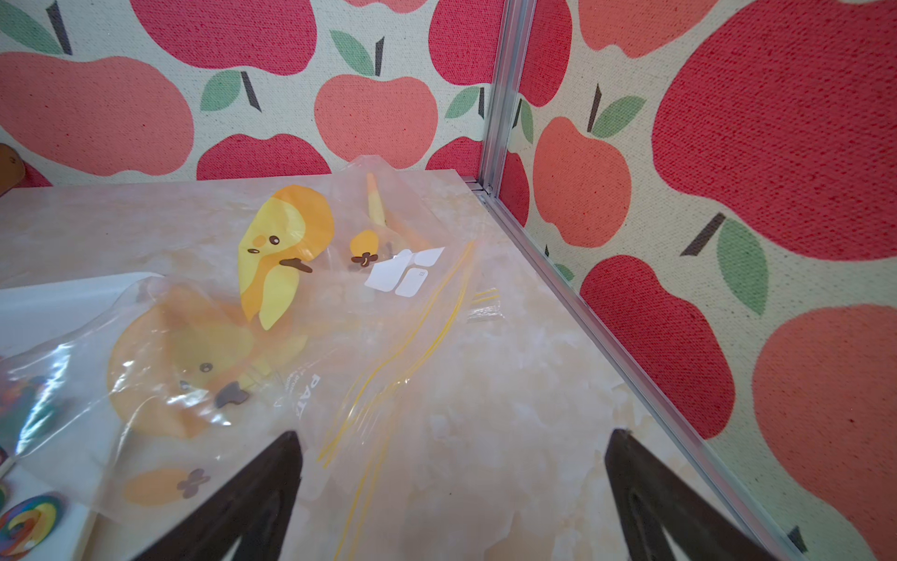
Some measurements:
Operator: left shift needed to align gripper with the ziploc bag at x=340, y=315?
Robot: yes
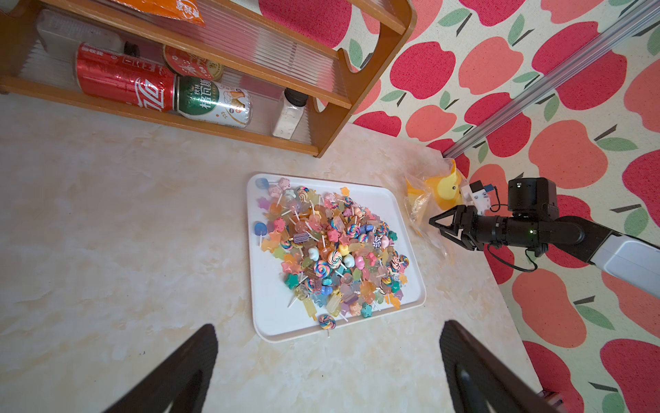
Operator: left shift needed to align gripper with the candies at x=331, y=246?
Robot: no
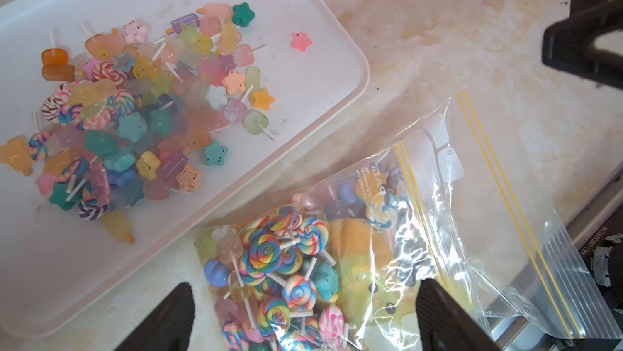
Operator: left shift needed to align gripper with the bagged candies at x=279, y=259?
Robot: yes
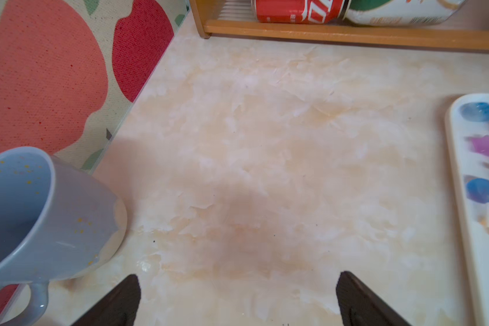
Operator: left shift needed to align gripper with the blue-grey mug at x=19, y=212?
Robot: yes
